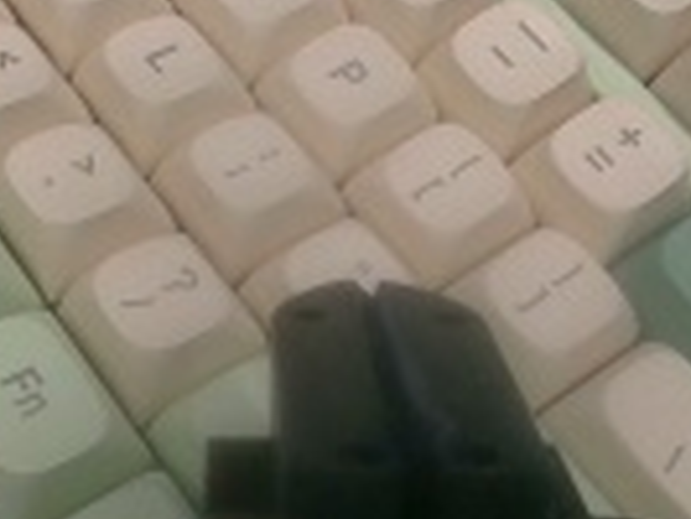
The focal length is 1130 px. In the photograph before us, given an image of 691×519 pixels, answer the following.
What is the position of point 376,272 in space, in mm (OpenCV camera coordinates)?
(3, 2, 131)

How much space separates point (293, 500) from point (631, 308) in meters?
0.069

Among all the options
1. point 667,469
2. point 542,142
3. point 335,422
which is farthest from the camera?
point 542,142

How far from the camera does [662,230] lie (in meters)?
0.141

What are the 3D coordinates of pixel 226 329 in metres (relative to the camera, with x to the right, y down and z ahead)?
(-0.013, 0.008, 0.124)

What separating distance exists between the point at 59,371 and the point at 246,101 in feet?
0.146

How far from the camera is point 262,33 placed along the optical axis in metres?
0.148

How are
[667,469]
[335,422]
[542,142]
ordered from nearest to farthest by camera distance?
[335,422]
[667,469]
[542,142]

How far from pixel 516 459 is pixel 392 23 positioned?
0.284ft

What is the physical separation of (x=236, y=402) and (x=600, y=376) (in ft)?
0.137

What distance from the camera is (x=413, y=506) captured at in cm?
7.7

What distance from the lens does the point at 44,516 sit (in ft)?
0.366

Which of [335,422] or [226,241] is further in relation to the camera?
[226,241]

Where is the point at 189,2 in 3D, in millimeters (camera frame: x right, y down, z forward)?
(-21, -34, 153)

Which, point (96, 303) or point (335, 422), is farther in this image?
point (96, 303)

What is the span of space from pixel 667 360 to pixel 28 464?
71 millimetres

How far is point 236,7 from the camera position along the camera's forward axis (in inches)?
5.88

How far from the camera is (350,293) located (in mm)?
100

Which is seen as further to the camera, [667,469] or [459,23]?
[459,23]

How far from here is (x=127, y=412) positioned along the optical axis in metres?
0.121

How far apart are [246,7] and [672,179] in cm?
5.8

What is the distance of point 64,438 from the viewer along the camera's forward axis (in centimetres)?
11.3

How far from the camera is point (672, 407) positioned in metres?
0.126
